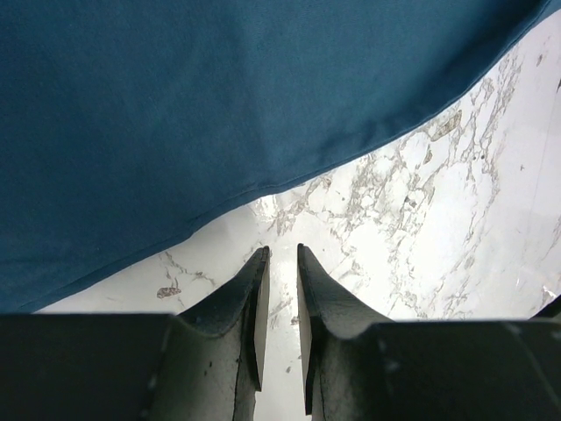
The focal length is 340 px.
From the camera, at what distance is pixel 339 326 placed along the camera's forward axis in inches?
2.70

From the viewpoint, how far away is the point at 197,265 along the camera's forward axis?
0.530 ft

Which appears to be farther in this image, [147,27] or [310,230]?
[310,230]

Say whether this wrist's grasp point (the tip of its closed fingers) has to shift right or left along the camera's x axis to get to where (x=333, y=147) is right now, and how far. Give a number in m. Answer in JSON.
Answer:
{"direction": "right", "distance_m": 0.025}

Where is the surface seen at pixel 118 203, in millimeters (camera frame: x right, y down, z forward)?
(-65, -3, 133)

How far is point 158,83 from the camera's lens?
123 millimetres

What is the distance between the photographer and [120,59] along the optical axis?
4.53 inches

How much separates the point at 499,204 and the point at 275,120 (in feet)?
0.705

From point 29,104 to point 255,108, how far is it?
0.257ft

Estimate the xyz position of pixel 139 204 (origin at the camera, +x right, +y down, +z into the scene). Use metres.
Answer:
(-0.058, -0.003, 0.137)

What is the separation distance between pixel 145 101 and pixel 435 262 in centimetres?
22.6

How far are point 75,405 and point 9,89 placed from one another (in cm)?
11.5

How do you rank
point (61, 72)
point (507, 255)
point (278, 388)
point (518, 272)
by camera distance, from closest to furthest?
point (61, 72) → point (278, 388) → point (507, 255) → point (518, 272)

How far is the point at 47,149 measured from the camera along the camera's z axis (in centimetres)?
11.5

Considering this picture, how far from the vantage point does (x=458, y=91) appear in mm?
189

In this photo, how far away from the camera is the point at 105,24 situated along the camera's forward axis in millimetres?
110

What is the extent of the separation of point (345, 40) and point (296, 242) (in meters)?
0.100

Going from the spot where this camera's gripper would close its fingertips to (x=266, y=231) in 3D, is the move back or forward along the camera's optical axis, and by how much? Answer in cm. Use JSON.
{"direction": "forward", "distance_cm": 2.3}

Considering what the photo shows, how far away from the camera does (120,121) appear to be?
12.2 centimetres

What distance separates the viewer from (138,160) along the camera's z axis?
0.428 feet

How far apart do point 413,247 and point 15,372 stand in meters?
0.237

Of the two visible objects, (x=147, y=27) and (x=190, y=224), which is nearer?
(x=147, y=27)

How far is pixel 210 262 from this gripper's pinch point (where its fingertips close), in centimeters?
3.8

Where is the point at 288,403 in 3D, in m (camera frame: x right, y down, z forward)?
(0.002, 0.135, 0.241)

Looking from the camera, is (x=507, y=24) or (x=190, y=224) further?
(x=507, y=24)

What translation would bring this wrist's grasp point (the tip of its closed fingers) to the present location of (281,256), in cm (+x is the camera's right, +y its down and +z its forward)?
(0.0, 0.5, 3.5)

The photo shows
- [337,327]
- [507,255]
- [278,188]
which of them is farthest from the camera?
[507,255]
